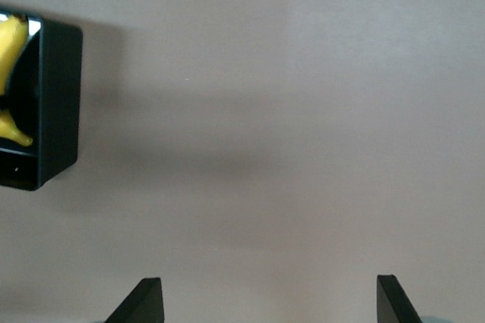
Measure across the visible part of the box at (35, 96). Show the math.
Actual span: about 11.1 cm
Edge pixels: (7, 96), (79, 96)
Span in the image = 79 - 7 = 72 px
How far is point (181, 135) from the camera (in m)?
0.580
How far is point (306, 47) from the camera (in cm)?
53.8
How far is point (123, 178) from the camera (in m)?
0.602
